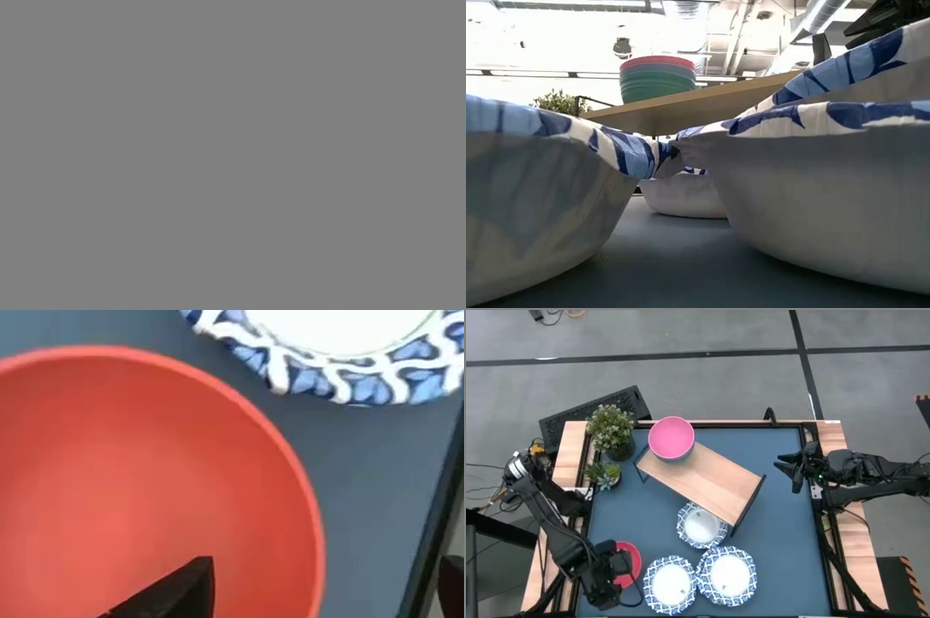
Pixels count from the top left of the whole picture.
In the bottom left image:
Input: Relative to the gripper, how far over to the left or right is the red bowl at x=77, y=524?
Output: Left 11.5 centimetres
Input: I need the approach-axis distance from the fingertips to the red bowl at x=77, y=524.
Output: 10.7 centimetres
